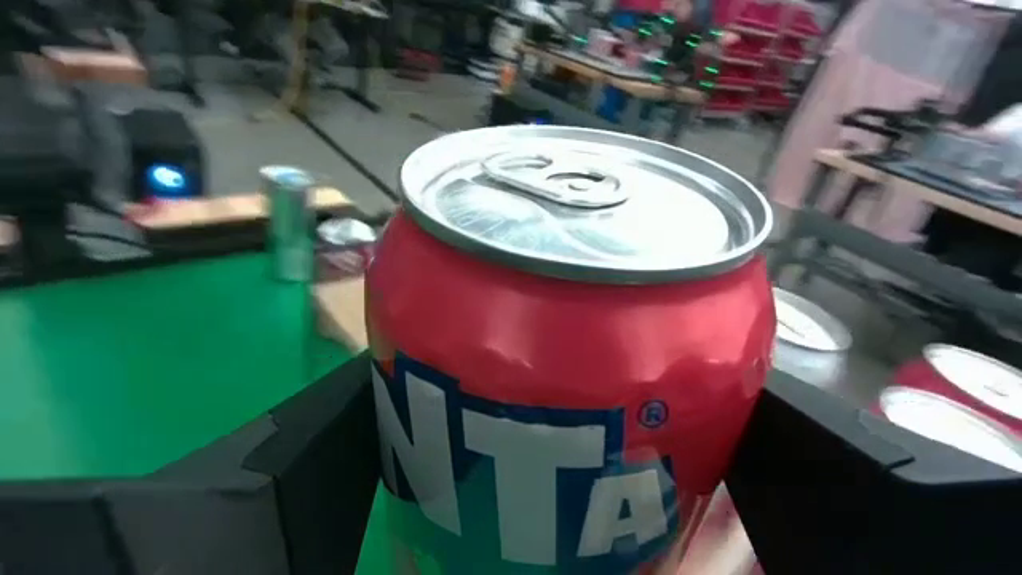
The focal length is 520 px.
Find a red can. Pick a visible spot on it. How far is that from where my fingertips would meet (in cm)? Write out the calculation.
Where the fingertips would meet: pixel (557, 371), depth ≈ 10.9 cm
Red can: pixel (570, 342), depth ≈ 6.2 cm
Ahead = object depth − fingertip depth = 6.2 − 10.9 = -4.7 cm
Right of the fingertips ≈ -0.3 cm
Down from the fingertips ≈ -1.1 cm
Total distance = √(ahead² + right² + down²) = √((-4.7)² + (-0.3)² + (-1.1)²) = 4.8 cm
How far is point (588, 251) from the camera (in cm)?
6.5
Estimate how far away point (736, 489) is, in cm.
9.0
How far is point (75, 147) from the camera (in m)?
0.527
